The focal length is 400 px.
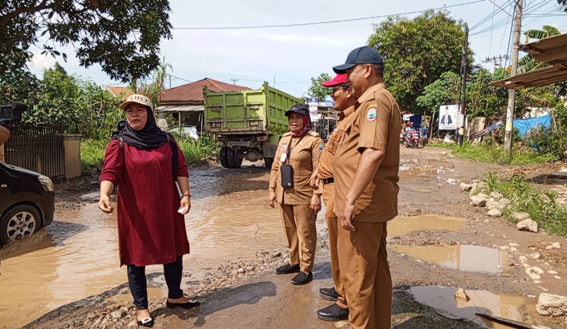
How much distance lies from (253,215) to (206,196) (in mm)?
2247

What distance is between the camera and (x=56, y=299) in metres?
3.62

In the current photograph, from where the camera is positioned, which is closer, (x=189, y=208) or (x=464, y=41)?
(x=189, y=208)

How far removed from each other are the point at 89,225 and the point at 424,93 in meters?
25.1

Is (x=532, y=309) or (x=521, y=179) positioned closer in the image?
(x=532, y=309)

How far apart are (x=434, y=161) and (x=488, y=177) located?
25.9 ft

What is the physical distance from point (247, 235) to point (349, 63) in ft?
12.6

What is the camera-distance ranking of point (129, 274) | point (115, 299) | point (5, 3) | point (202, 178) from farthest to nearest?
point (202, 178)
point (5, 3)
point (115, 299)
point (129, 274)

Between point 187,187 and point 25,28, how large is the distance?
258 inches

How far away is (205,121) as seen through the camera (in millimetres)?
12711

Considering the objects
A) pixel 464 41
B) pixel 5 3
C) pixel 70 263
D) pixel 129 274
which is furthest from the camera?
pixel 464 41

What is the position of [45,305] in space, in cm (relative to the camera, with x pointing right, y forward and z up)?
(-209, 350, -123)

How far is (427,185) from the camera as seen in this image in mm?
9742

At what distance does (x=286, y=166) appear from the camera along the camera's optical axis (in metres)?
3.74

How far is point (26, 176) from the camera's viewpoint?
16.7 ft

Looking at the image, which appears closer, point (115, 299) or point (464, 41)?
point (115, 299)

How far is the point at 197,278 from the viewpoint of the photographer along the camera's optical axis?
4.08m

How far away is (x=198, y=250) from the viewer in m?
5.12

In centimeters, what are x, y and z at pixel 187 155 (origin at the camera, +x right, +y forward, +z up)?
(-339, 1407, 33)

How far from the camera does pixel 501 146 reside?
17094 millimetres

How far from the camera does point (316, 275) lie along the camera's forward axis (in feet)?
12.7

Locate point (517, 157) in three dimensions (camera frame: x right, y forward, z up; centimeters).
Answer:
(855, 1456, 26)

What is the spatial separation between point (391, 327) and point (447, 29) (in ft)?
92.9
